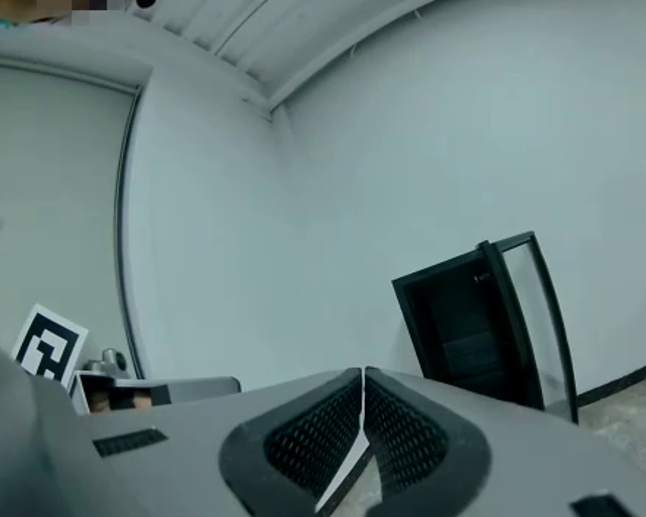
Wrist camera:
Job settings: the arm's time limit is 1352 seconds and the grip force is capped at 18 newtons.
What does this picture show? A wide-angle view from a gripper with grey and black textured jaws shows a small cabinet with its glass-panelled door open against a pale wall, with a black-and-white square marker and a partly visible box at the lower left.
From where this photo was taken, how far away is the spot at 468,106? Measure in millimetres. Roughly 874 mm
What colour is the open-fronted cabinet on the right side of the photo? The cabinet is black.
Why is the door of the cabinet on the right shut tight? It isn't shut; the cabinet's door is standing open.
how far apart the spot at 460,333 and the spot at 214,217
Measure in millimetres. Roughly 1310 mm
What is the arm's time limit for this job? The arm's time limit is 1352 seconds.
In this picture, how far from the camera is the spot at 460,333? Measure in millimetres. Roughly 895 mm
